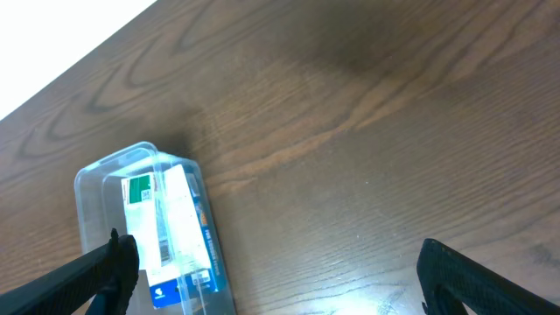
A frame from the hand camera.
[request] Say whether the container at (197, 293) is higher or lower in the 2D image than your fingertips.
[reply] lower
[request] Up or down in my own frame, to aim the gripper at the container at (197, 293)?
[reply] down
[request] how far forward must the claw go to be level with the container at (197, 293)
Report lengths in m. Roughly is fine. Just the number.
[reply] 0.17
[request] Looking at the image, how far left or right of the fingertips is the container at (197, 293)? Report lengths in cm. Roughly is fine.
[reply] 10 to the left
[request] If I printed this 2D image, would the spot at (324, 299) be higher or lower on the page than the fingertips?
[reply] lower
